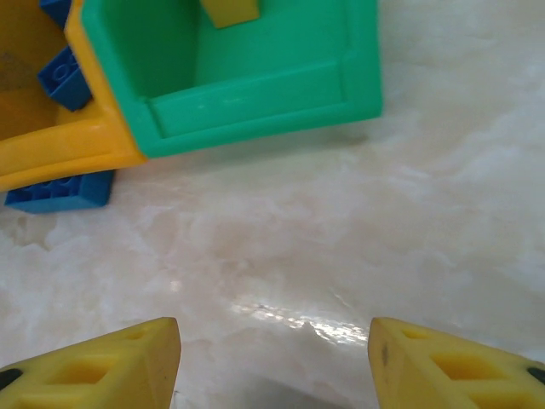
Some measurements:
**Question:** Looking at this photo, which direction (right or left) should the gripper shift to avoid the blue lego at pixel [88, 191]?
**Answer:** right

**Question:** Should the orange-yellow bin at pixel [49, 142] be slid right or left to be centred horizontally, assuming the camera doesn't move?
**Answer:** right

